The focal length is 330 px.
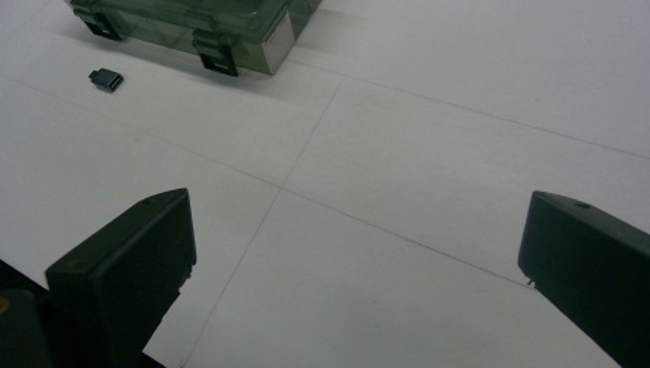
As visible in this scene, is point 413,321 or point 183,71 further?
point 183,71

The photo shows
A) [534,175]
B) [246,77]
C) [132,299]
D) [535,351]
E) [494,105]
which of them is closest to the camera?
[132,299]

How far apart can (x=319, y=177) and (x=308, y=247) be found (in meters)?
0.043

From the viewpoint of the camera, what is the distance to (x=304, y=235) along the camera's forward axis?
185 mm

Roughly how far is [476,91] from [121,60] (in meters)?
0.268

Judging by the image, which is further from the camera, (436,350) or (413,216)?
(413,216)

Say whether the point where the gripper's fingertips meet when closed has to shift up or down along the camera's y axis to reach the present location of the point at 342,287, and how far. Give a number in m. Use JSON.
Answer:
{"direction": "down", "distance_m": 0.047}

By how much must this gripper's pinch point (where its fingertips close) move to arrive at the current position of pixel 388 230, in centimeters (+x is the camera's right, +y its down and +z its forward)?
(2.6, 1.9, 6.8)

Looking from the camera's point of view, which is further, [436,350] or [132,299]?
[436,350]

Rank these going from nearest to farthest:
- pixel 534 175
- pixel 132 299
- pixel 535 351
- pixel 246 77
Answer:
pixel 132 299 < pixel 535 351 < pixel 534 175 < pixel 246 77

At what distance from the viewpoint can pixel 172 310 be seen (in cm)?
17.6

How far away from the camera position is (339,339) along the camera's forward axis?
0.527ft

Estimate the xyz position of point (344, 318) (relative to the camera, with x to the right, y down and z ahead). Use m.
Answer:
(0.010, 0.067, 0.165)

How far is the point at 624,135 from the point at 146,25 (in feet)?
1.050

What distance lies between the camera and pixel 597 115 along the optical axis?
0.641ft

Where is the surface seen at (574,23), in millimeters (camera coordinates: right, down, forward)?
(171, -110, 227)

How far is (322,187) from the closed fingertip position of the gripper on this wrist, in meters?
0.085

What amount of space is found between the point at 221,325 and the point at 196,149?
0.112 meters

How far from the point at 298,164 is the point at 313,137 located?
0.070ft

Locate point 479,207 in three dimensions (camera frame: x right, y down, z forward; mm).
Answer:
(84, 13, 180)

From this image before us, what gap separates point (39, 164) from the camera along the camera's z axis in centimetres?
23.1

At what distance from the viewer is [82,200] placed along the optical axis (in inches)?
8.42

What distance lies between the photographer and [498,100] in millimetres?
208

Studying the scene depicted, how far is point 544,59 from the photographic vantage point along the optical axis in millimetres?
217

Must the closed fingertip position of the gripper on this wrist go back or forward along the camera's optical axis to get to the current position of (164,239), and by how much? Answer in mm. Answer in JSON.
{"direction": "back", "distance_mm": 36}

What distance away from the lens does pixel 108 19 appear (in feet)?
0.834

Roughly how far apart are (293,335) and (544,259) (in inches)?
4.77
